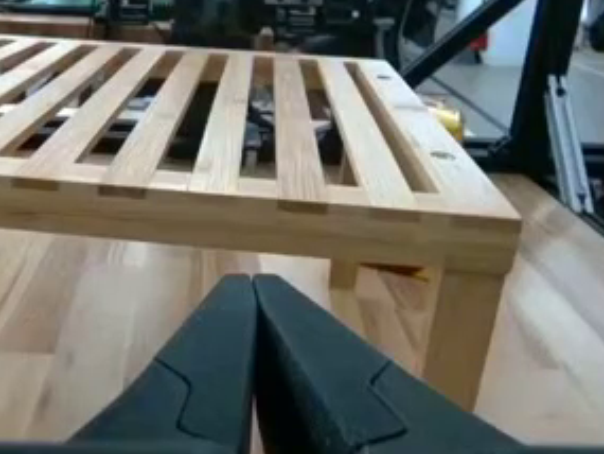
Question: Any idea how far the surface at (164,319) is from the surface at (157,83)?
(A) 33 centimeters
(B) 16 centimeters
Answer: (B) 16 centimeters

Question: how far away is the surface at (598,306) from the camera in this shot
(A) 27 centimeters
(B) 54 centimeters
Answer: (B) 54 centimeters

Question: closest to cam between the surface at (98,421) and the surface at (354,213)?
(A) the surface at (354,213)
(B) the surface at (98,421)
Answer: (B) the surface at (98,421)

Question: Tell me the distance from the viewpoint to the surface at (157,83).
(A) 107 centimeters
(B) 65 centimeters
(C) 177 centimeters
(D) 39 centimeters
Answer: (D) 39 centimeters

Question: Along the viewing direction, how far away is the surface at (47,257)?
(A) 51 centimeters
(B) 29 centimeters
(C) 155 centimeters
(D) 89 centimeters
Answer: (A) 51 centimeters

